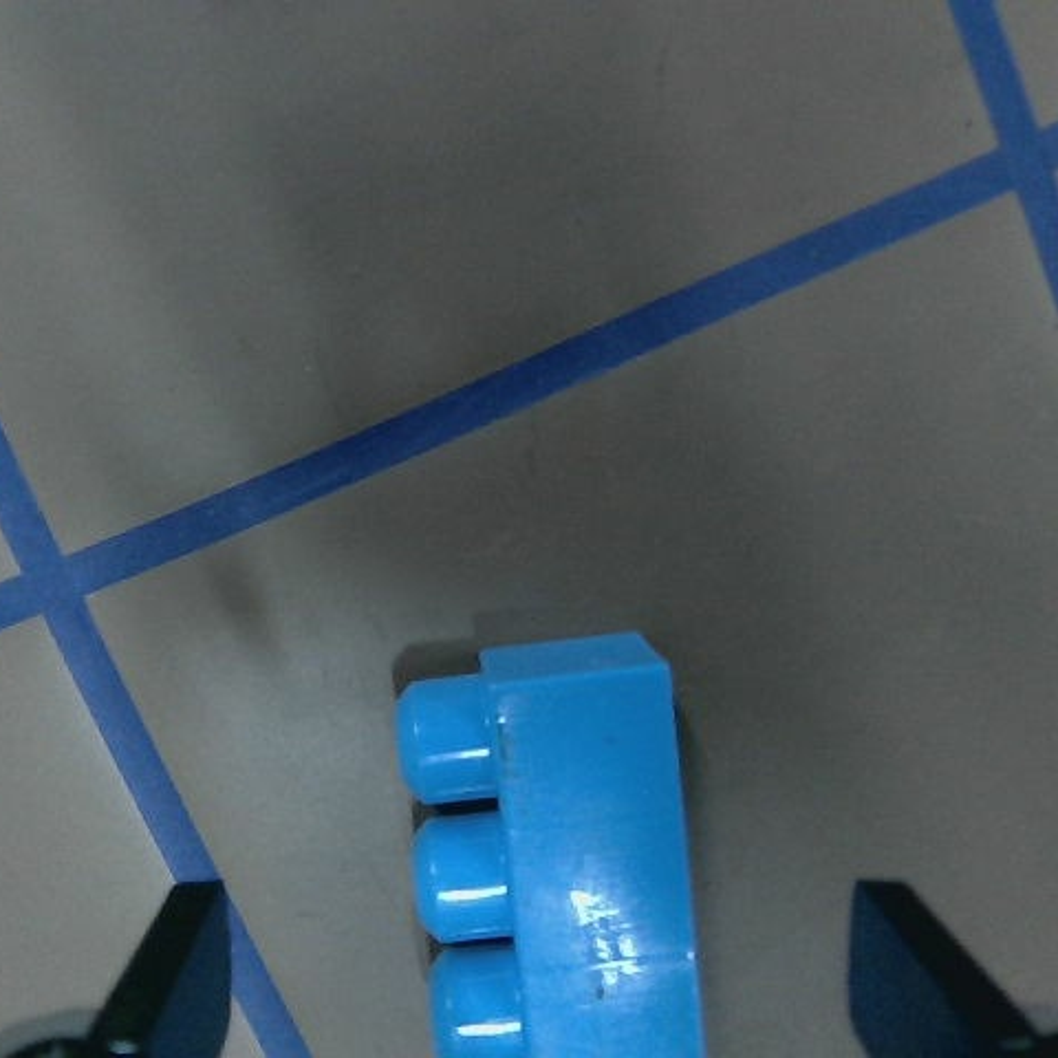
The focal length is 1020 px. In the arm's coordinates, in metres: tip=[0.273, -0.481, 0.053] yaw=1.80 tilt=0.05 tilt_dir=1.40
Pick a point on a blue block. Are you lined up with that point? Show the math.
Blue block: pixel (565, 880)
Where the gripper would land: (528, 833)
Error right in the picture ≈ 0.007 m
Error up in the picture ≈ -0.009 m
Picture right, in the arm's axes = (cos(yaw), sin(yaw)) = (cos(1.80), sin(1.80)) = (-0.227, 0.974)
Picture up, in the arm's axes = (-sin(yaw), cos(yaw)) = (-0.974, -0.227)
Move = error right × picture right + error up × picture up = 0.007 × (-0.227, 0.974) + (-0.009) × (-0.974, -0.227) = (0.007, 0.009) m
Goal = tip + move = (0.273, -0.481) + (0.007, 0.009) = (0.280, -0.472) m
Distance to move = √(0.007² + 0.009²) = 0.011 m
Lined up (within 0.02 m)? 0.011 < 0.02, so yes
